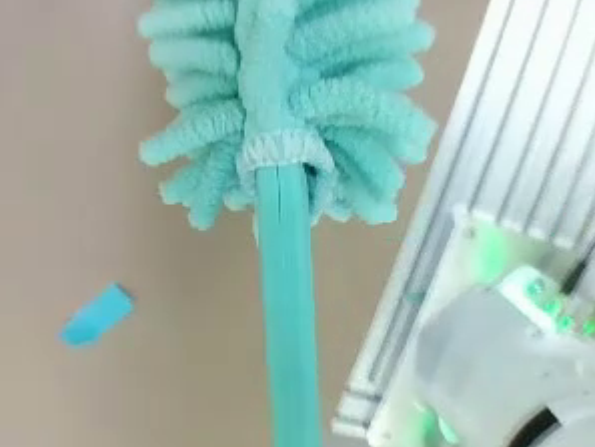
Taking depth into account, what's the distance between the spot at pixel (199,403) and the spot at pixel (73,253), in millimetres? 137
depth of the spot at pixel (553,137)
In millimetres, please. 616
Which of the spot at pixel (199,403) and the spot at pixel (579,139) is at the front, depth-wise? spot at pixel (199,403)
